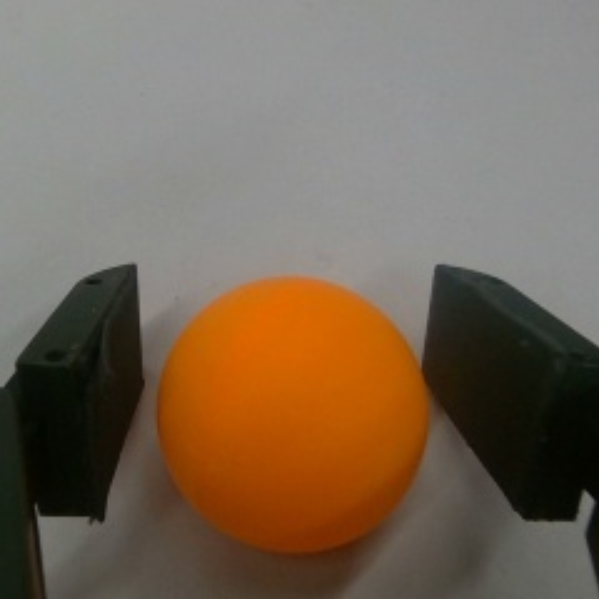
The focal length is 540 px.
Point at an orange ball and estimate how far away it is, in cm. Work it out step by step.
Position in the image: (293, 413)
Edges: (293, 278), (293, 552)
Apparent size = 552 - 278 = 274 px
Real size ~ 3.9 cm
Depth = focal length * real size / apparent size = 540 * 3.9 / 274 = 7.7 cm
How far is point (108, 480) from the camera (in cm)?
7.4
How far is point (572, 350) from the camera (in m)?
0.064
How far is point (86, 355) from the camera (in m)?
0.068
